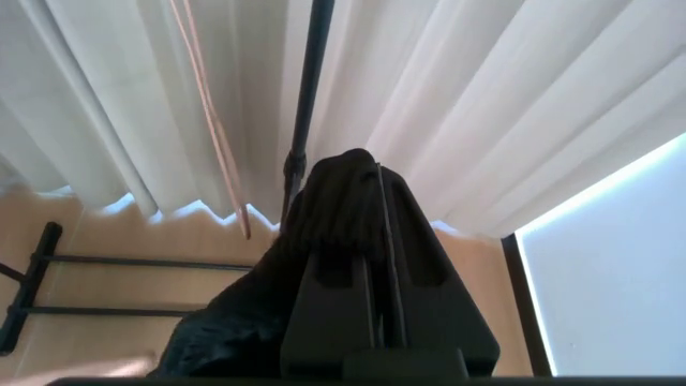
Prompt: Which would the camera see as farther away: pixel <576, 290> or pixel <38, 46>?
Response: Pixel <576, 290>.

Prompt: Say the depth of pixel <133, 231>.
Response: 1.243 metres.

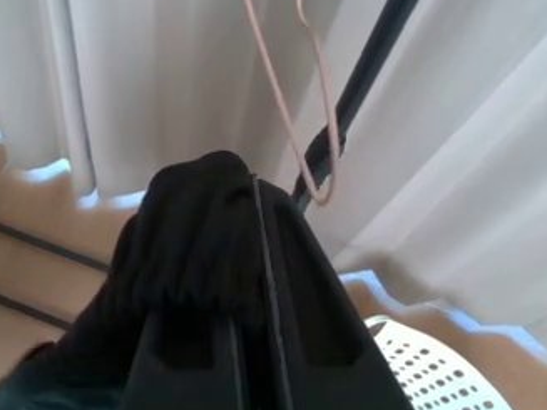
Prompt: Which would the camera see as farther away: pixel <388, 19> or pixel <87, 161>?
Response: Pixel <87, 161>.

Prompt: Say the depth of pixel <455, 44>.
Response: 0.771 metres.

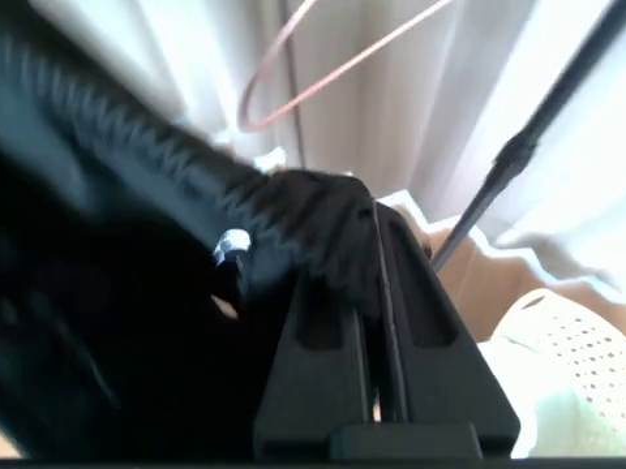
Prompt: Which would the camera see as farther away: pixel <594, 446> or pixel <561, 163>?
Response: Pixel <594, 446>.

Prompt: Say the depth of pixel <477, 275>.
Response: 1.269 metres.

